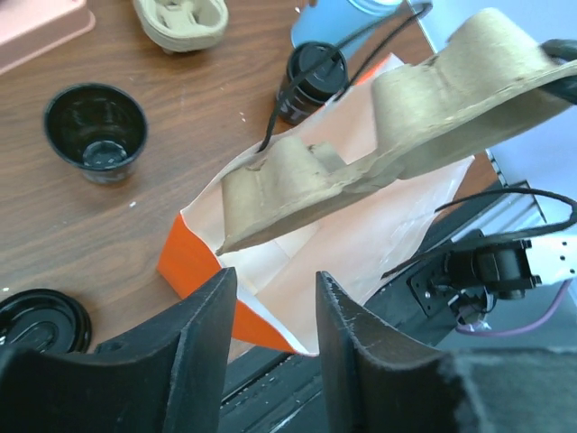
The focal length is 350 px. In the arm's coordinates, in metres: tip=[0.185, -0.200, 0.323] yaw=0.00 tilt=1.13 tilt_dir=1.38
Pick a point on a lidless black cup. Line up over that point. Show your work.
Lidless black cup: pixel (95, 125)
Going straight down, the gripper lands at: (187, 298)
Offset right in the picture ≈ -0.119 m
Offset up in the picture ≈ 0.184 m
Picture right, in the arm's axes = (cos(yaw), sin(yaw)) = (cos(0.00), sin(0.00)) = (1.000, 0.000)
Picture up, in the arm's axes = (-sin(yaw), cos(yaw)) = (0.000, 1.000)
Move = offset right × picture right + offset up × picture up = -0.119 × (1.000, 0.000) + 0.184 × (0.000, 1.000) = (-0.119, 0.184) m
Target = tip + move = (0.185, -0.200) + (-0.119, 0.184) = (0.066, -0.016) m
Distance to move = √((-0.119)² + 0.184²) = 0.219 m
Already lined up (within 0.02 m)? 0.219 ≥ 0.02, so no
